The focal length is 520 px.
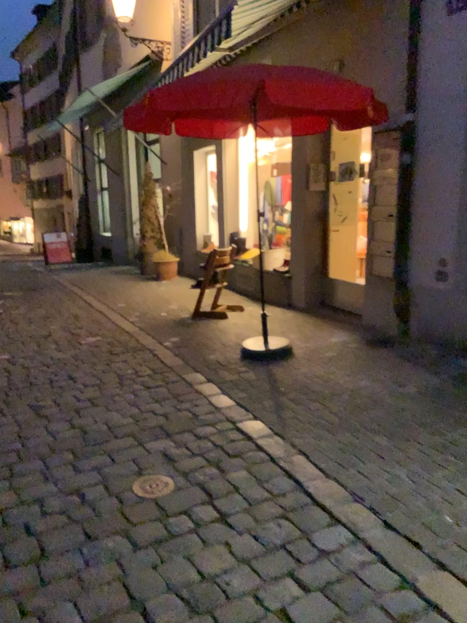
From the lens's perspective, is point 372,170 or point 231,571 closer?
point 231,571

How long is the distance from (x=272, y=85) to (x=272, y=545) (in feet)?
8.32

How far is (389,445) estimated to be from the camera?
2631 millimetres

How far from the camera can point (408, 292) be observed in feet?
14.2

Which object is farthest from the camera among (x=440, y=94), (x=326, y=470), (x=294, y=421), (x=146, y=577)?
(x=440, y=94)

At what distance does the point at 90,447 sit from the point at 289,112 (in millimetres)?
2268

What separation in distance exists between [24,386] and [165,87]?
7.36 ft

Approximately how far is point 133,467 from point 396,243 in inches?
116

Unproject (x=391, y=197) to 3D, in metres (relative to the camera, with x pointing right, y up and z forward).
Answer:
(1.32, 0.89, 4.28)

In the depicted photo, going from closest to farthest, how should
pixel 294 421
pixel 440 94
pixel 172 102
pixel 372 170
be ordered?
pixel 294 421 → pixel 172 102 → pixel 440 94 → pixel 372 170

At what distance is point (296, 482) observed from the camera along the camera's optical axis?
2377mm

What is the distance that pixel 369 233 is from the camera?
456 cm

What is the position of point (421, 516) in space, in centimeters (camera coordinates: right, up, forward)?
(76, -85, 208)

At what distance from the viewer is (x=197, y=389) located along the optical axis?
140 inches

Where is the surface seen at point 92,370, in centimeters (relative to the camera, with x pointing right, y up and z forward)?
(-109, -51, 403)

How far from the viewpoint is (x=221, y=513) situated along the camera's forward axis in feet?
7.07

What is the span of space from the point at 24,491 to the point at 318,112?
2.67 m

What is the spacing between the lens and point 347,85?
3254 mm

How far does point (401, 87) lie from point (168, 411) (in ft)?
10.2

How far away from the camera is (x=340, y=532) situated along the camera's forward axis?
6.63 ft

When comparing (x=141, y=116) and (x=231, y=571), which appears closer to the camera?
(x=231, y=571)

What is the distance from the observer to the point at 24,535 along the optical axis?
2008 mm

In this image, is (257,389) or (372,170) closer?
(257,389)
